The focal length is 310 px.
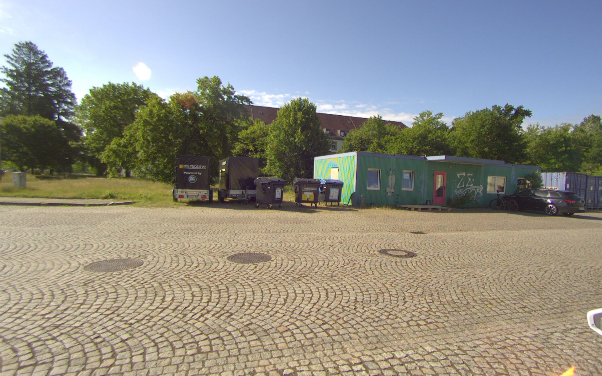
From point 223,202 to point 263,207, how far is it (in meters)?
3.07

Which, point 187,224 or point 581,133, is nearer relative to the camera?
point 187,224

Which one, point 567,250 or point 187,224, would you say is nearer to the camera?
point 567,250

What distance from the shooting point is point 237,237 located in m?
7.99

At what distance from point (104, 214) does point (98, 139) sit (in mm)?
56378

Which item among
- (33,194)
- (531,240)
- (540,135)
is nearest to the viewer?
(531,240)

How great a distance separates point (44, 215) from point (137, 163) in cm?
3038

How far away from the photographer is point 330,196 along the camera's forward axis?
1703 cm

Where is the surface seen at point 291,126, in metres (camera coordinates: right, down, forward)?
(-1.60, -8.35, 42.00)

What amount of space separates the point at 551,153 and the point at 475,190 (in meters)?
45.7

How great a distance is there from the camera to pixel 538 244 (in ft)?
26.6

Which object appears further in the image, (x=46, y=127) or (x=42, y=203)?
(x=46, y=127)

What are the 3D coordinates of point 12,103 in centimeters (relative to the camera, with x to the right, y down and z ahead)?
(-6647, -1905, 7044)

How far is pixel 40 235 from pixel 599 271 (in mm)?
11783

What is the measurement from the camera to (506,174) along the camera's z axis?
72.1ft

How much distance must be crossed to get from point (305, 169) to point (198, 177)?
27195 mm

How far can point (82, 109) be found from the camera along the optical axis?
56482 mm

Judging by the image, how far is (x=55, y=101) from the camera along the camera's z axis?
7332 centimetres

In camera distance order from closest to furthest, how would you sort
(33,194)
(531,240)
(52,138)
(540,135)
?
(531,240) < (33,194) < (540,135) < (52,138)

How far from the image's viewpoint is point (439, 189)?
2116 cm

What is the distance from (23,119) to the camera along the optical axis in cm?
5728

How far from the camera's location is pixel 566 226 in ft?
42.0

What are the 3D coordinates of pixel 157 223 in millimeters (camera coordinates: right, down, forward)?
(-4477, 990, 9488)
